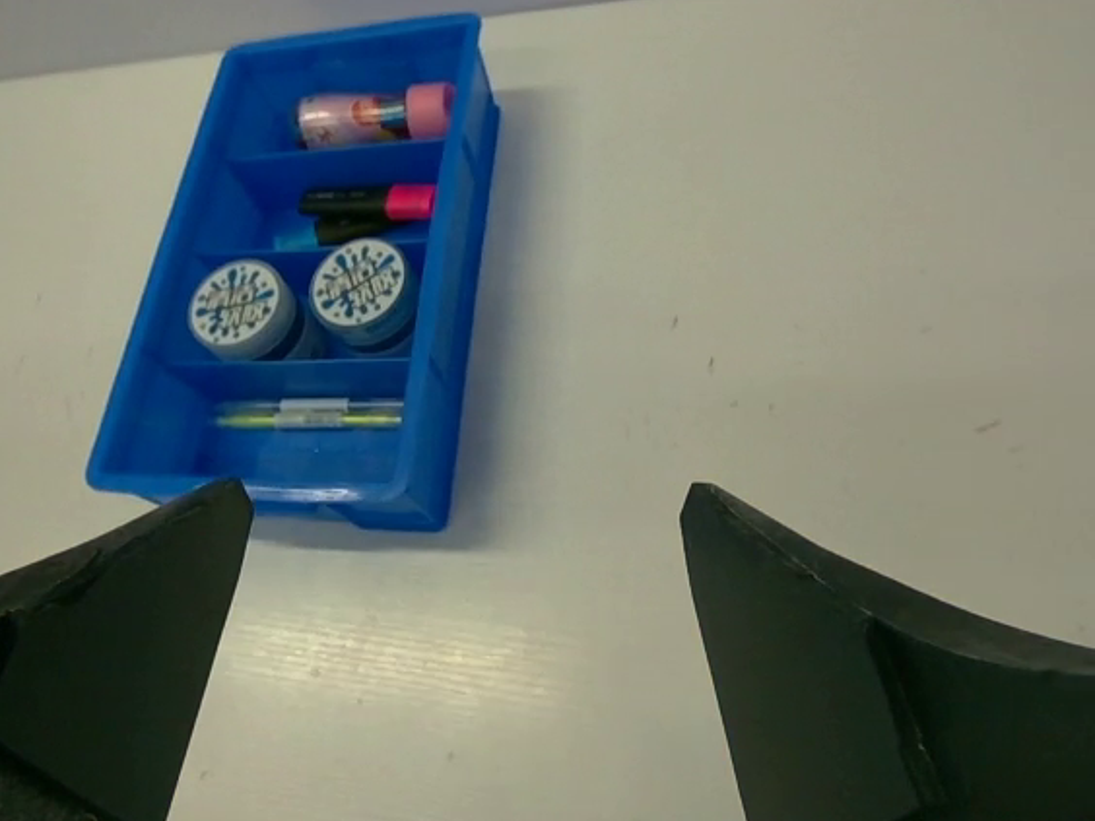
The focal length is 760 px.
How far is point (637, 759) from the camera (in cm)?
38.1
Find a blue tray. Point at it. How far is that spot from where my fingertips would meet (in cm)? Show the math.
Where the fingertips would meet: pixel (460, 500), depth: about 14.9 cm
Blue tray: pixel (160, 447), depth: about 47.8 cm
Ahead = object depth - fingertip depth = 47.8 - 14.9 = 32.9 cm
Right of the fingertips: about -20.2 cm
Down from the fingertips: about 0.9 cm
Straight-line distance = sqrt(ahead^2 + right^2 + down^2) = sqrt(32.9^2 + (-20.2)^2 + 0.9^2) = 38.6 cm
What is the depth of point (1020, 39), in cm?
50.1
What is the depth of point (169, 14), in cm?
66.8
